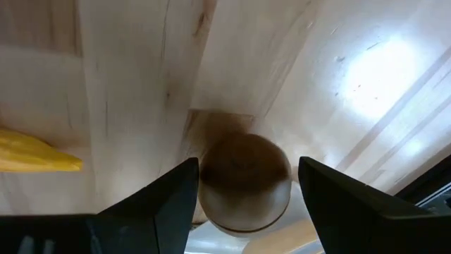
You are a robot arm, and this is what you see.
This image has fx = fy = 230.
fingertips to the yellow banana under 20 centimeters? Yes.
